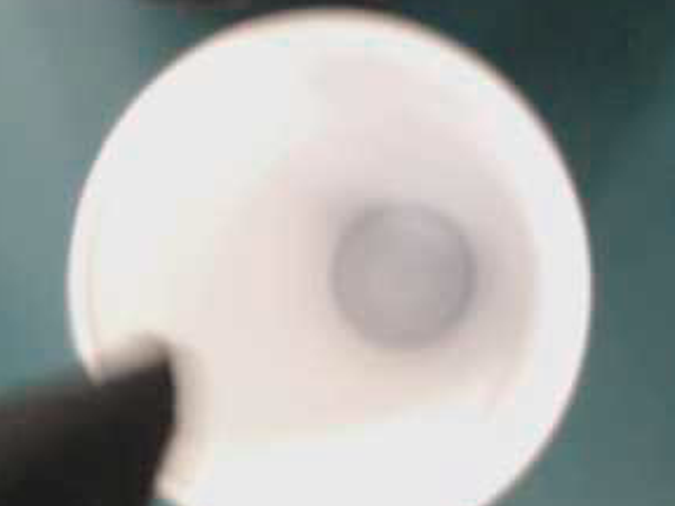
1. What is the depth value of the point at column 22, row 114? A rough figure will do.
Approx. 33 centimetres
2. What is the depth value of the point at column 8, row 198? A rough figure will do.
Approx. 33 centimetres
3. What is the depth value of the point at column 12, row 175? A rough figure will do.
Approx. 33 centimetres
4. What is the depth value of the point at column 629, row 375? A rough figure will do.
Approx. 30 centimetres
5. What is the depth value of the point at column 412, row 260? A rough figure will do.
Approx. 31 centimetres
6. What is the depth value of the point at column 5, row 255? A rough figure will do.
Approx. 33 centimetres
